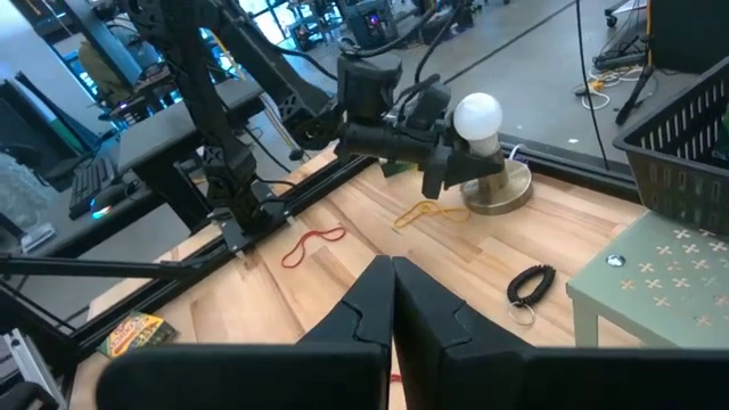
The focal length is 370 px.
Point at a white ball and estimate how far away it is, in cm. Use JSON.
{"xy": [476, 114], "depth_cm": 43.9}
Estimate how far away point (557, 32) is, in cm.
308.7
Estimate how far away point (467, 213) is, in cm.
51.7
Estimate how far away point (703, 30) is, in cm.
174.1
